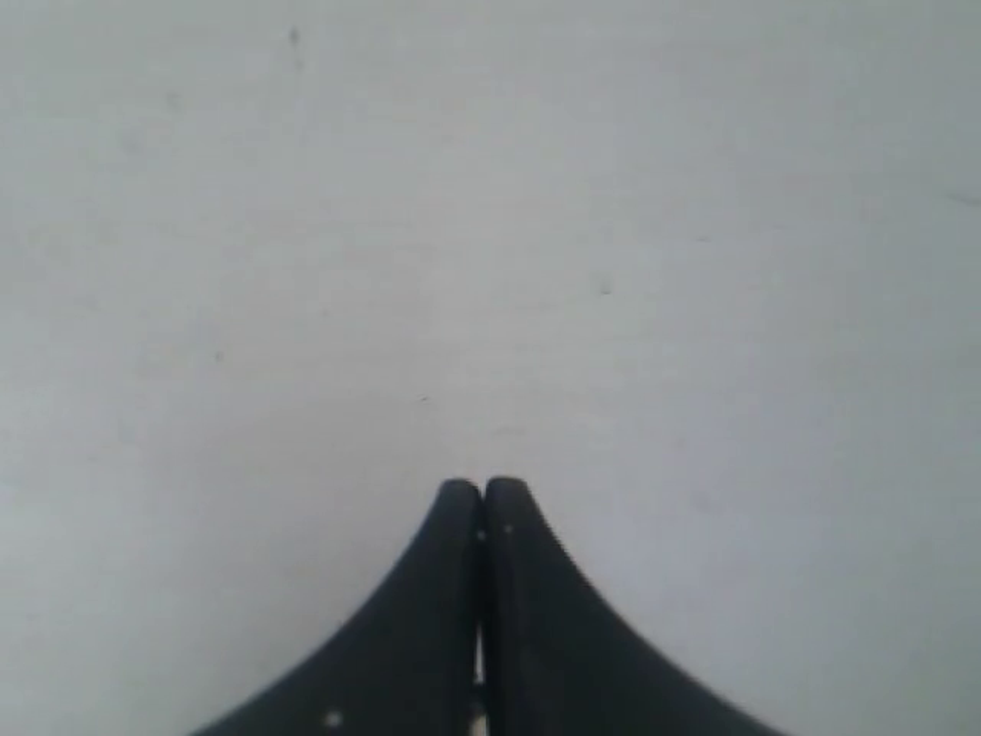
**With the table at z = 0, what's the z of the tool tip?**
153 millimetres.

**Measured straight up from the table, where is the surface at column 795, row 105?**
0 millimetres.

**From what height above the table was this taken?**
276 millimetres.

